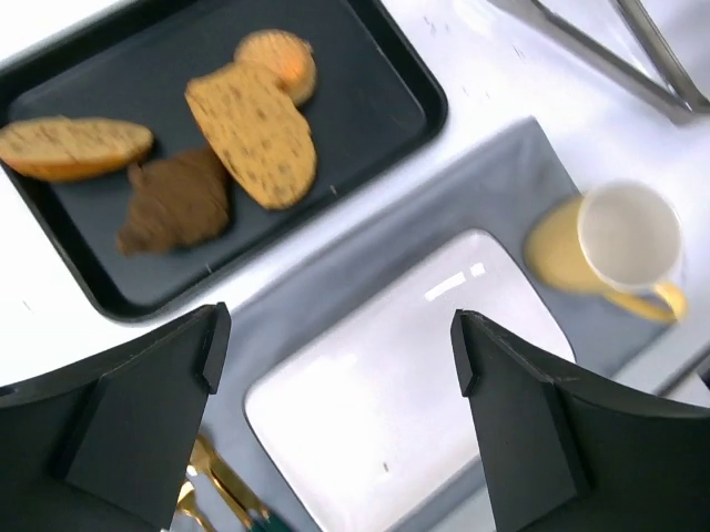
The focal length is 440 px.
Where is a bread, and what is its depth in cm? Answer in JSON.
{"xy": [58, 149], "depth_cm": 32.9}
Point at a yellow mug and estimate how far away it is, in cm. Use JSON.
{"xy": [610, 243], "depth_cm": 35.2}
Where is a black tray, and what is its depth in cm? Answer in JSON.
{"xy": [375, 108], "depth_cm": 40.1}
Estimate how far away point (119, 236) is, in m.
0.297
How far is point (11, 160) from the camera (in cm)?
31.7
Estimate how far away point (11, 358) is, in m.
0.341
